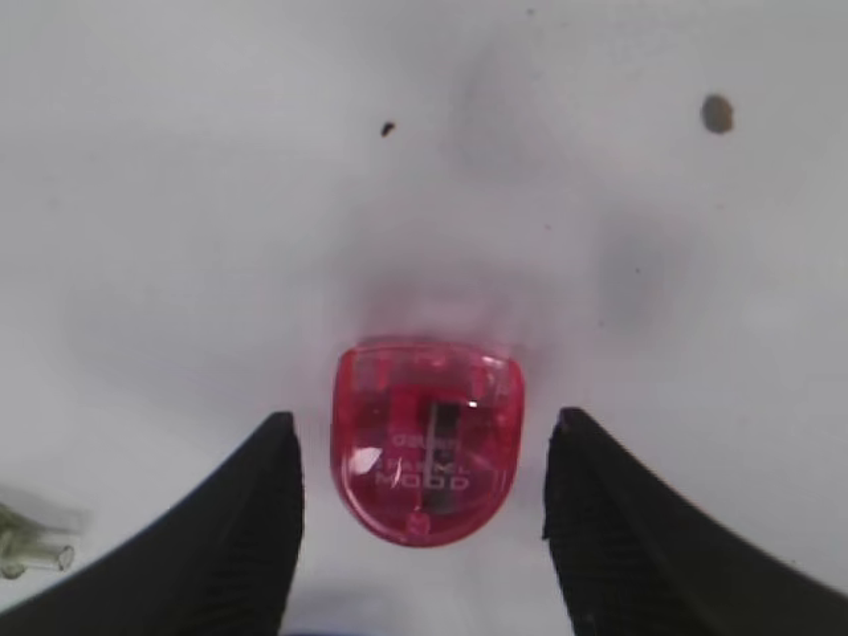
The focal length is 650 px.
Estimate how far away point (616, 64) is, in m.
0.113
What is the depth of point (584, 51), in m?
0.112
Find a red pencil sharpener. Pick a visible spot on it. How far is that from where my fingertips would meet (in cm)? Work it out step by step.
Where the fingertips would meet: at (420, 429), depth: about 12.1 cm
Red pencil sharpener: at (427, 440), depth: about 12.1 cm
Forward = object depth - fingertip depth = 12.1 - 12.1 = 0.0 cm
Right of the fingertips: about 0.1 cm
Down from the fingertips: about 0.2 cm
Total distance = sqrt(forward^2 + right^2 + down^2) = sqrt(0.0^2 + 0.1^2 + 0.2^2) = 0.2 cm
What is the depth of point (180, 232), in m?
0.126
